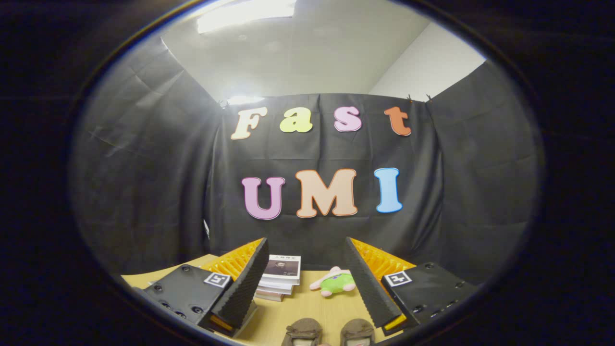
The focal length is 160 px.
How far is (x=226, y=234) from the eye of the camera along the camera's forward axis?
94.3 centimetres

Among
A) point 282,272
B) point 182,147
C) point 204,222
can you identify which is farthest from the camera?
point 204,222

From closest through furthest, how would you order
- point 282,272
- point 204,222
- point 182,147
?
1. point 282,272
2. point 182,147
3. point 204,222

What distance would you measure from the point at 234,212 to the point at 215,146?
2.013ft

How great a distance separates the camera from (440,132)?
0.832m

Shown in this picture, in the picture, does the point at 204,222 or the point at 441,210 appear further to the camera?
the point at 204,222

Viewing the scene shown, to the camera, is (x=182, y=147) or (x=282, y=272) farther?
(x=182, y=147)

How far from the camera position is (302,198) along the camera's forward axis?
3.101ft

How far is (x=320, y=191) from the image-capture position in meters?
0.939

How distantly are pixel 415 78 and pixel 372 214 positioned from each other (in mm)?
1438

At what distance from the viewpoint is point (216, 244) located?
0.910 m

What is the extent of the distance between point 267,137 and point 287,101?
0.400 m

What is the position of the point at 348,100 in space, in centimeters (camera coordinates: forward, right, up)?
(106.4, 28.7, 70.8)

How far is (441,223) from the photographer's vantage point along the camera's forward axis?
0.752 metres

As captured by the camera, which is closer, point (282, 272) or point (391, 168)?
point (282, 272)

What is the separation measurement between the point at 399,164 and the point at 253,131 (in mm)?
1063

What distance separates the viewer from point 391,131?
0.957 meters

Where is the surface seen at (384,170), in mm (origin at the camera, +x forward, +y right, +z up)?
(907, 452, 63)

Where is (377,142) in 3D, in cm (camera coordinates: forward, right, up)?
(95.2, 43.6, 27.4)

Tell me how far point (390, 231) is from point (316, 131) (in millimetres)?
879

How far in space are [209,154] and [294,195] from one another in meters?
0.780

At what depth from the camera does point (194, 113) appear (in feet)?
2.781

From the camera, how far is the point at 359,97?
1.062m
